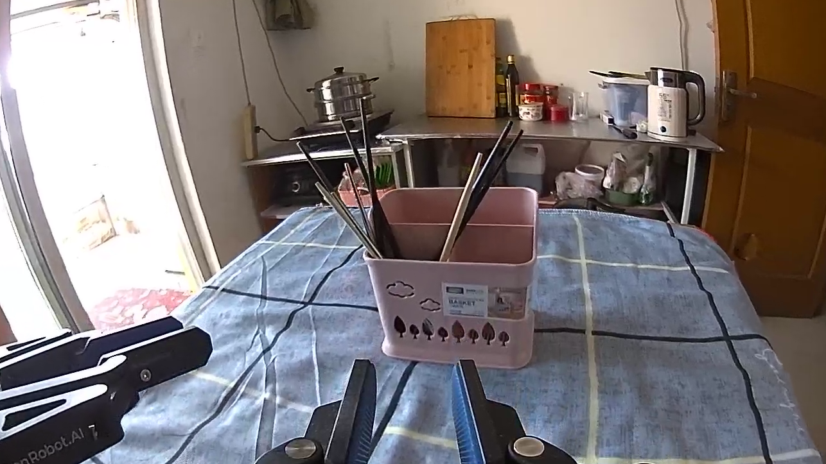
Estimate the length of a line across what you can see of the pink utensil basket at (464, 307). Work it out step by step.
True size ≈ 13.9 cm
Opposite edges: (370, 274), (532, 278)
Size in the image = √((532 - 370)² + (278 - 274)²) = 162 px
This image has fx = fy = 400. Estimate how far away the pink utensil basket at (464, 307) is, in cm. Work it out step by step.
Depth = focal length · true size / size in the image = 400 · 13.9 / 162 = 34.3 cm
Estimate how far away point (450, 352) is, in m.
0.368
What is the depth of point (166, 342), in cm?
14.4
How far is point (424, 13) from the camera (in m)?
1.470
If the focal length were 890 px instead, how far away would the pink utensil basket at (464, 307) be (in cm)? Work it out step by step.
Depth = focal length · true size / size in the image = 890 · 13.9 / 162 = 76.4 cm
